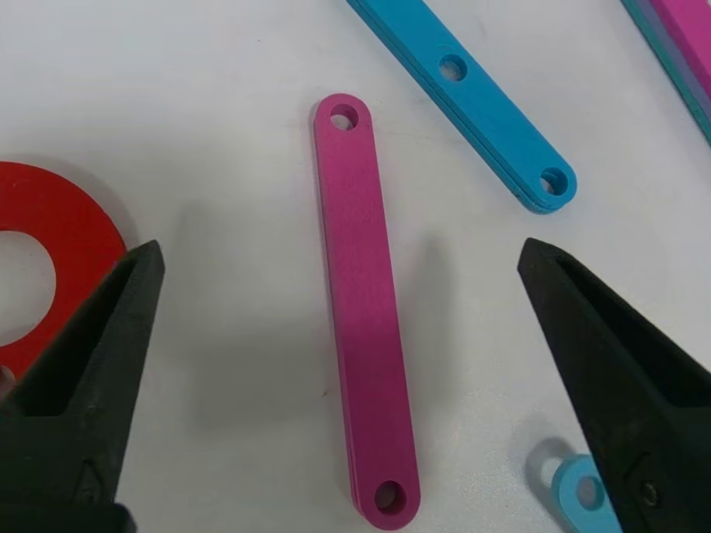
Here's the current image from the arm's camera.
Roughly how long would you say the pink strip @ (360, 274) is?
Roughly 12.9 centimeters
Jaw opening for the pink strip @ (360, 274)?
Roughly 1.9 centimeters
